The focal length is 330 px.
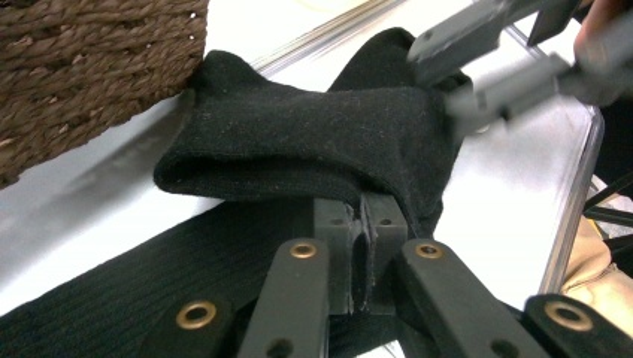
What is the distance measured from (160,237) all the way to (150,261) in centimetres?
1.4

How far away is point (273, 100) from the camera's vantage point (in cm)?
12.0

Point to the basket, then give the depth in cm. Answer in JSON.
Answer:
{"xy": [90, 60], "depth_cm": 10.0}

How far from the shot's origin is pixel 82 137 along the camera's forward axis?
0.116 m

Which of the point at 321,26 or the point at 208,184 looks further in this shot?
the point at 321,26

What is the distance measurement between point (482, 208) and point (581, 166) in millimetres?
125

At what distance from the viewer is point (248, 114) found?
100 millimetres

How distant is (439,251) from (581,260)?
0.358 metres

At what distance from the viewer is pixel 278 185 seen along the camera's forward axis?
0.308ft

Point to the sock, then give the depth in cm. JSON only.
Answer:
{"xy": [314, 149], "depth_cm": 9.3}

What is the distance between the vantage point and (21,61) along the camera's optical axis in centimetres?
8.5

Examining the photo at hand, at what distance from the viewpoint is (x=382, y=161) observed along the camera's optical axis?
0.318 feet

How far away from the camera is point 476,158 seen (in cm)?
20.5

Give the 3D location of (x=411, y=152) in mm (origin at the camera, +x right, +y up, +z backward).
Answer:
(35, 10, -120)

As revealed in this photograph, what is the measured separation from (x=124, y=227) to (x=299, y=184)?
2.81 inches

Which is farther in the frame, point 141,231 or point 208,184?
point 141,231

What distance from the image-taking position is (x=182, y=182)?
0.095 metres

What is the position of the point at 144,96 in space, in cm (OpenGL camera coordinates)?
(-6.9, 3.3, -12.7)

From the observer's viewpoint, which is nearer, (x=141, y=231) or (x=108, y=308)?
(x=108, y=308)
